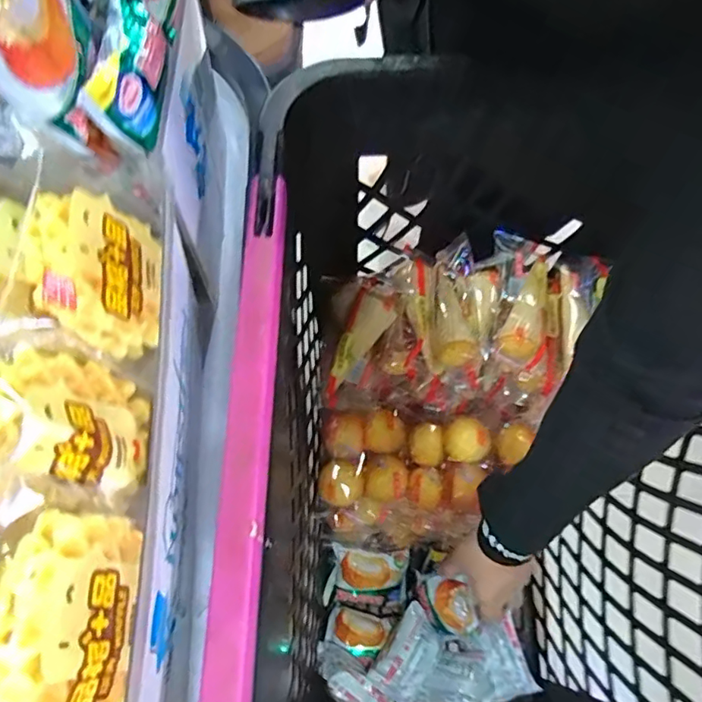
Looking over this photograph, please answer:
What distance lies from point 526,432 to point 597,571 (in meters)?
0.16

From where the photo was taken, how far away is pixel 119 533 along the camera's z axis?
0.700 feet

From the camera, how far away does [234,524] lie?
27.7cm

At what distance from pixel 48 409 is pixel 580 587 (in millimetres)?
552

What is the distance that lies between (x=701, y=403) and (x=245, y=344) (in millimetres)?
253

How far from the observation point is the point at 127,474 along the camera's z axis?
25.0 cm

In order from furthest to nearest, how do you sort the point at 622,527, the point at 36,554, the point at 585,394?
the point at 622,527
the point at 585,394
the point at 36,554

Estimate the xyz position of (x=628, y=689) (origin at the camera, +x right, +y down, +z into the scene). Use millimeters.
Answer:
(251, 308, 467)

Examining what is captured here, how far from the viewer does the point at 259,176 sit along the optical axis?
37.1 centimetres

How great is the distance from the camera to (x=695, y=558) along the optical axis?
0.41 metres

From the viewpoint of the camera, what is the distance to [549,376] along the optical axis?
536 mm

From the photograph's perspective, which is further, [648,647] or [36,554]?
[648,647]

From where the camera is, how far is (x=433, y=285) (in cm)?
55.4

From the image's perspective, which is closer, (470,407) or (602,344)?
(602,344)

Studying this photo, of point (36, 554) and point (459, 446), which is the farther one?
point (459, 446)

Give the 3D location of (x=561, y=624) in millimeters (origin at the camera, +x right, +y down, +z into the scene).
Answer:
(239, 313, 590)

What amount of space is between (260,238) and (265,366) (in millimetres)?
89

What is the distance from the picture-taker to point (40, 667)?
0.17 metres

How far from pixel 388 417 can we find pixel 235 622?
340 mm

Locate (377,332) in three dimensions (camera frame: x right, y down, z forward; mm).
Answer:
(25, -16, 528)

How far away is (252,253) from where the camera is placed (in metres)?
0.35

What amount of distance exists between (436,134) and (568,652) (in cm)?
54.9

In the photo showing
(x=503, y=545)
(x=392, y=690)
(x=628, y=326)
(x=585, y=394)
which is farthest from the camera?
(x=392, y=690)
